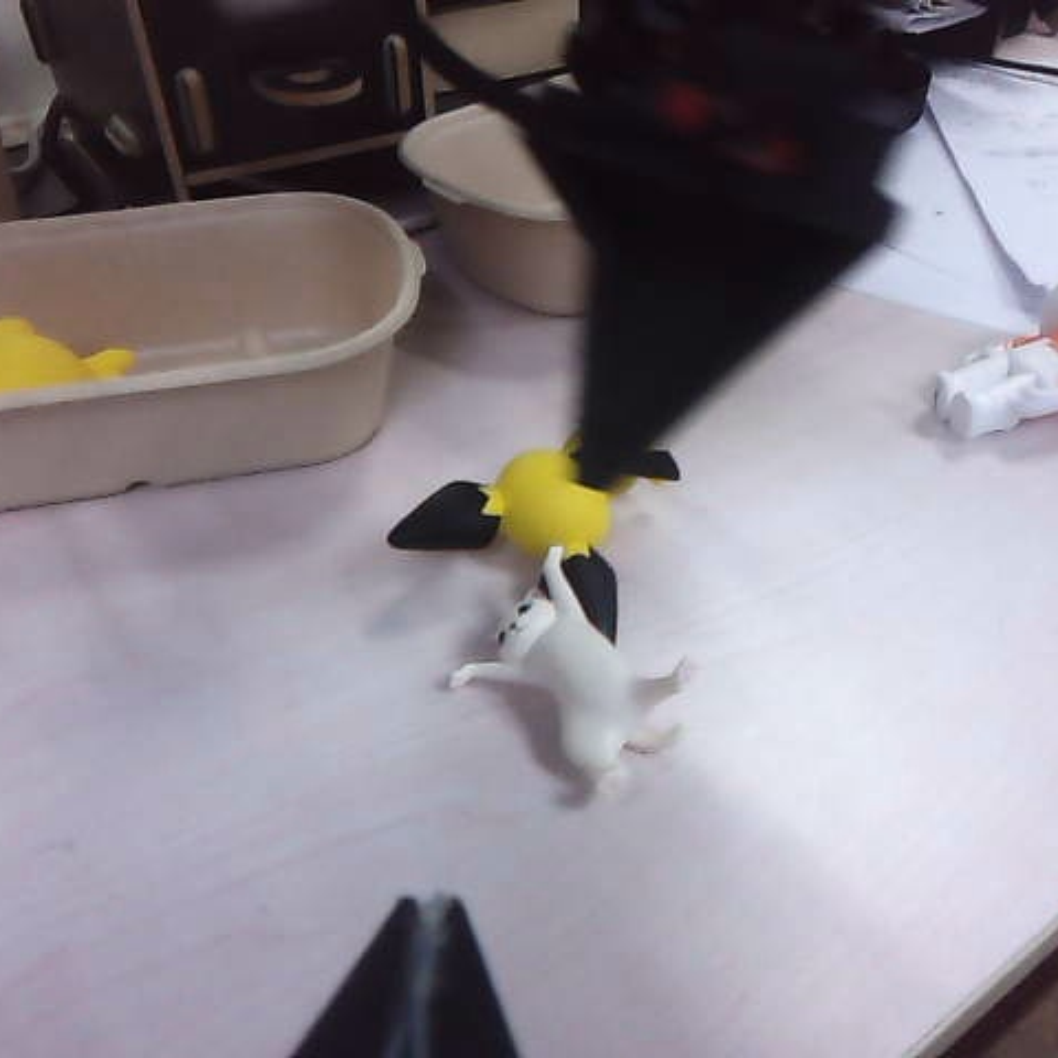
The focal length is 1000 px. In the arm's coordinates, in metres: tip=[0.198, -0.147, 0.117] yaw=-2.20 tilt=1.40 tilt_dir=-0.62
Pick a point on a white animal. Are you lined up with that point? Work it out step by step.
White animal: pixel (554, 651)
Where the gripper would land, going straight down: below the image
Gap right in the image ~ 0.009 m
Gap up in the image ~ 0.114 m
Image right, in the arm's axes = (cos(yaw), sin(yaw)) = (cos(-2.20), sin(-2.20)) = (-0.589, -0.808)
Image up, in the arm's axes = (-sin(yaw), cos(yaw)) = (0.808, -0.589)
Move = gap right * image right + gap up * image up = 0.009 * (-0.589, -0.808) + 0.114 * (0.808, -0.589) = (0.087, -0.074) m
New position = tip + move = (0.198, -0.147) + (0.087, -0.074) = (0.285, -0.221) m
Distance to move = sqrt(0.087**2 + (-0.074)**2) = 0.114 m
Lined up (within 0.02 m)? 0.114 >= 0.02, so no
